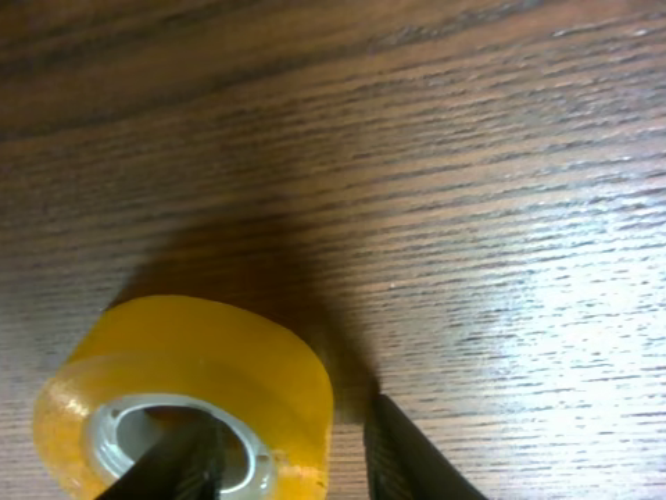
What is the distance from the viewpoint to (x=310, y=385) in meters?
0.087

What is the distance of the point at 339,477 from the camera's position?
110 mm

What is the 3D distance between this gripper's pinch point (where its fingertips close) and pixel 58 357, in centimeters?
5.6

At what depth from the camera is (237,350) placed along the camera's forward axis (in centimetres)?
8.1

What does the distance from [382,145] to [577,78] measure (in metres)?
0.031

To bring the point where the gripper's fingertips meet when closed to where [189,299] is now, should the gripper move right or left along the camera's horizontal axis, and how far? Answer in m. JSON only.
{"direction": "left", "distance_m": 0.021}

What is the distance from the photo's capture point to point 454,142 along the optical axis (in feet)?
0.251

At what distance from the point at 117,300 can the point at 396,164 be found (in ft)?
0.207

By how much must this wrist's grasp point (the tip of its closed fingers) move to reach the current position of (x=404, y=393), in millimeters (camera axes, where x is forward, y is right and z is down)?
(4, 23, -4)

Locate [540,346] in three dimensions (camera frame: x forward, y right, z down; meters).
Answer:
(0.092, 0.041, 0.019)

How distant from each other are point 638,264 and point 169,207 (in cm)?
8.6

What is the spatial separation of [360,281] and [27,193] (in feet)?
0.219

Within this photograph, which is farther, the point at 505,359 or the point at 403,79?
the point at 505,359

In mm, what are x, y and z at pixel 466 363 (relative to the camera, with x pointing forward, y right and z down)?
(95, 27, 23)

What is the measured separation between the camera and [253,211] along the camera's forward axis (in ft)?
0.271

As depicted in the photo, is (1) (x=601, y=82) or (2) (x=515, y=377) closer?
(1) (x=601, y=82)

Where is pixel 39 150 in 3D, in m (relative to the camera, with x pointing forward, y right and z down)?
(0.079, -0.055, -0.018)

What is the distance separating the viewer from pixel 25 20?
0.070 meters

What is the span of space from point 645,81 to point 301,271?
63 millimetres

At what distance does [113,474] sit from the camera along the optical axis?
88 mm

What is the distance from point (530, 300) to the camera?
0.088m

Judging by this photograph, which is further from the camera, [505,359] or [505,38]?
[505,359]

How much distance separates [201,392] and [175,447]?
0.011m

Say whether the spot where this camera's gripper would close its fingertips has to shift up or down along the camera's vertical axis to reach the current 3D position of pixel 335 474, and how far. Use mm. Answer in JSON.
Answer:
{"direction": "down", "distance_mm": 20}

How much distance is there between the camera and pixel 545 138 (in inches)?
2.98
